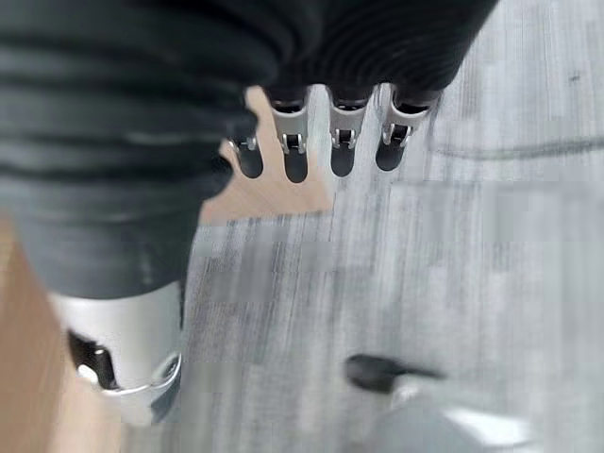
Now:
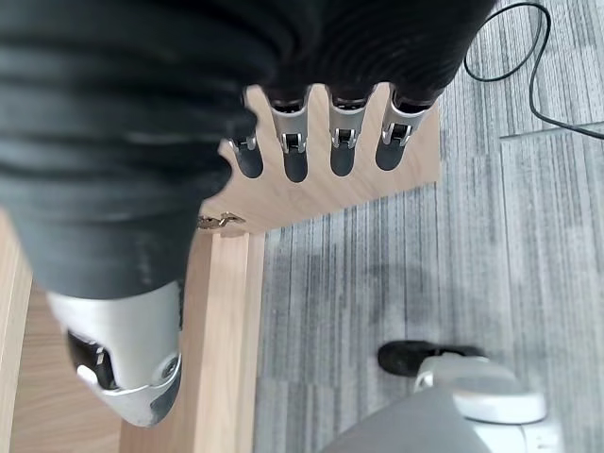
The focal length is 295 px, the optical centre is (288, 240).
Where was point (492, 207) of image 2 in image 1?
[375, 240]
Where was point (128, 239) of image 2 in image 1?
on the gripper
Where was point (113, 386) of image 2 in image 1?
on the gripper
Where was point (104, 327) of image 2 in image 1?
on the gripper
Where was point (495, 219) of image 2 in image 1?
[376, 252]
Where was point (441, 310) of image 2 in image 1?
[319, 330]
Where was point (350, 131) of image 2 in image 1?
on the gripper
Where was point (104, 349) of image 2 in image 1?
on the gripper
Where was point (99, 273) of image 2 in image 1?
on the gripper
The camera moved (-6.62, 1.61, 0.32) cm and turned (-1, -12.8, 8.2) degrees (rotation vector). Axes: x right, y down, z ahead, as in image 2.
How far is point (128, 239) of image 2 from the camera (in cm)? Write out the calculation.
Same point in image 1: it moves with the camera, so can't triangulate
Estimated depth ≈ 5.3 cm
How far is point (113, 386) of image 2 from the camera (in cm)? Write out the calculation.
Same point in image 1: it moves with the camera, so can't triangulate
Estimated depth ≈ 8.0 cm
